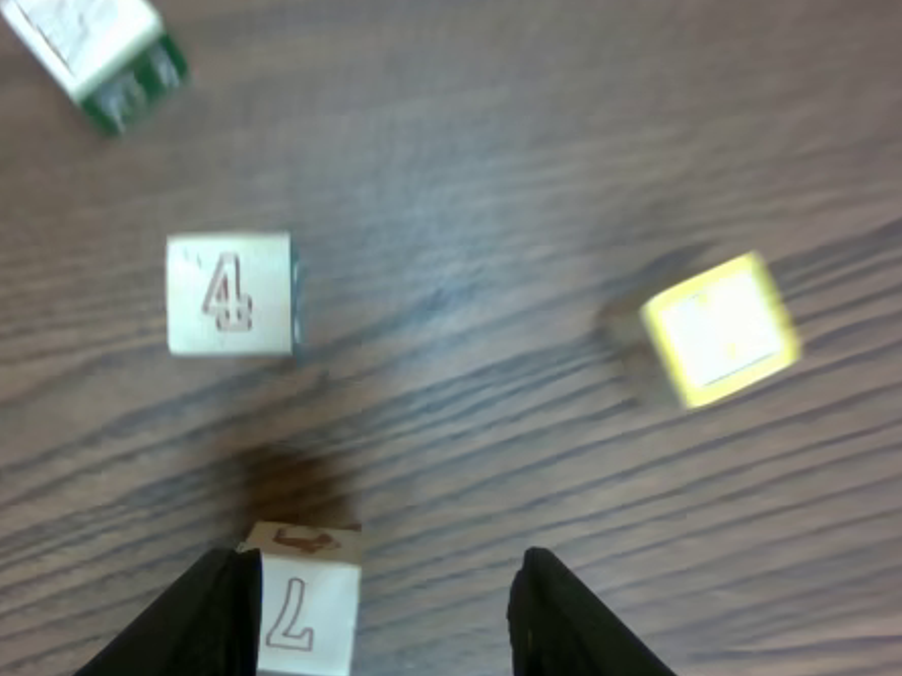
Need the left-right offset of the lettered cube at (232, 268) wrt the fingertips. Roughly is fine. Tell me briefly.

Close to 3 centimeters left.

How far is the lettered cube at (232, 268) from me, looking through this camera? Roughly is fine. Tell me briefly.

16 centimeters, roughly.

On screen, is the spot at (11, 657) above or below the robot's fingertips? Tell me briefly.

In the picture, the spot at (11, 657) is below the robot's fingertips.

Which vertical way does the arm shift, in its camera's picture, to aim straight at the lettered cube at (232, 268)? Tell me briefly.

Needs to go up.

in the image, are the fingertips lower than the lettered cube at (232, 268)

Yes.

